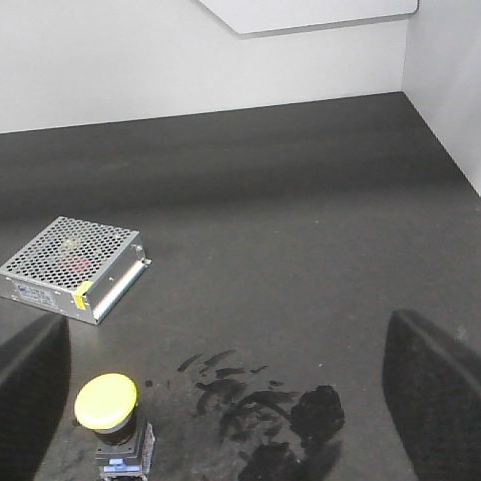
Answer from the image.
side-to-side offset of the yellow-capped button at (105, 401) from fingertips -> left by 7.5 centimeters
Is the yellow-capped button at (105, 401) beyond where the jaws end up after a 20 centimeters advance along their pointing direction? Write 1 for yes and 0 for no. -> 0
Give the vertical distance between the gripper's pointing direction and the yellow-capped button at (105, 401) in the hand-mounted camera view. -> down by 14.5 centimeters
